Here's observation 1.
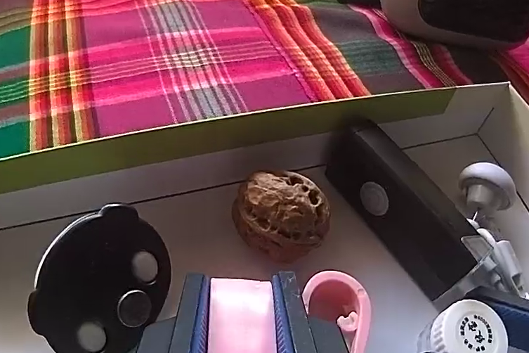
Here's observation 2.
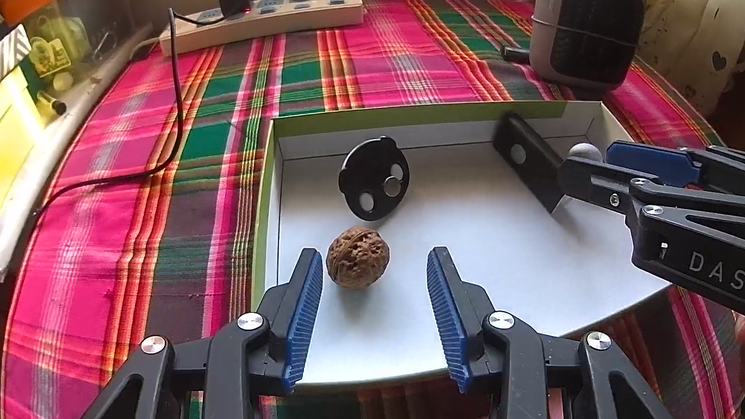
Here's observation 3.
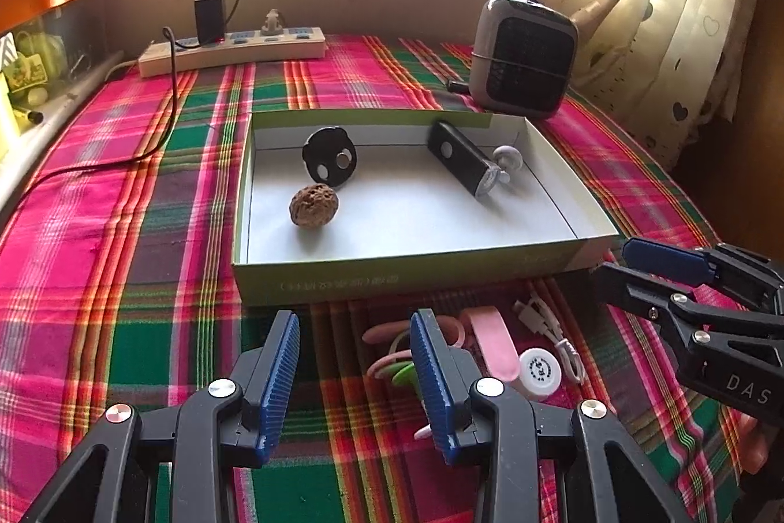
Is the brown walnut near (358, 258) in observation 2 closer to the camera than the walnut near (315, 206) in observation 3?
yes

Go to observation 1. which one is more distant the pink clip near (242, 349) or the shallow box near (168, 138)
shallow box

